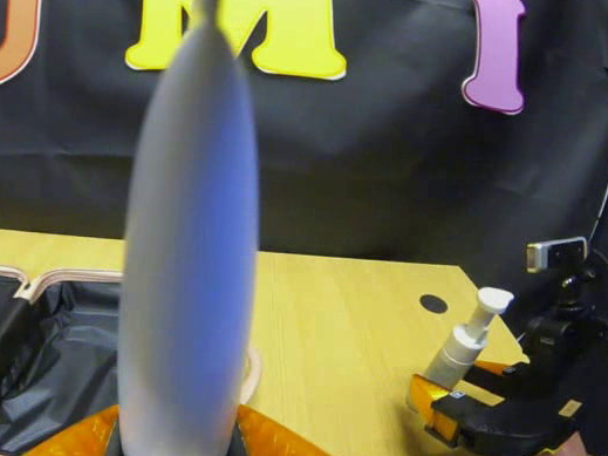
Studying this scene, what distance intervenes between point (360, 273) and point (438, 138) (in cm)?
30.6

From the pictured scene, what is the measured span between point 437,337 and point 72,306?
1.709ft

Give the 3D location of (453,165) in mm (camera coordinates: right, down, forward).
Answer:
(288, -130, 659)

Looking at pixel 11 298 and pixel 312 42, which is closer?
pixel 11 298

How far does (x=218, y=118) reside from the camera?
6.6 cm

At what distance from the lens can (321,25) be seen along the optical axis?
0.51 m

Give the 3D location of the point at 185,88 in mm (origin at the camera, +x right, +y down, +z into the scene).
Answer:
(-21, -31, 65)

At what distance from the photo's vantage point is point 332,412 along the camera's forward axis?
0.37 m

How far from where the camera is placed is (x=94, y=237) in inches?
24.48

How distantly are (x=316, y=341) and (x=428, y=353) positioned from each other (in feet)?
0.55

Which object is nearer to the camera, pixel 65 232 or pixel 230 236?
pixel 230 236

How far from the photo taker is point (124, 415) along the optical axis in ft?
0.26

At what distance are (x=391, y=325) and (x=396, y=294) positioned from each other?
0.09 m

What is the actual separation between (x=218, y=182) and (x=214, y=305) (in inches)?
1.05

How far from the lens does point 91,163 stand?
1.836ft

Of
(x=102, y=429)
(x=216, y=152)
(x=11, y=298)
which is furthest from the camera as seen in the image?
(x=11, y=298)

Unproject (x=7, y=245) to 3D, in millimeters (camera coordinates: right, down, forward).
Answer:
(-531, 29, 525)

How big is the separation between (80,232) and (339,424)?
585 millimetres

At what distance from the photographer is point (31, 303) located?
1.079 feet

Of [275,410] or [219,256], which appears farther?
[275,410]

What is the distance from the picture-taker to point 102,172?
1.873 ft

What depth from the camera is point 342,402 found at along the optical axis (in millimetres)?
383

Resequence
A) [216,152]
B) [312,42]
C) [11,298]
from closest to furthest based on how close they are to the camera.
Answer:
[216,152]
[11,298]
[312,42]
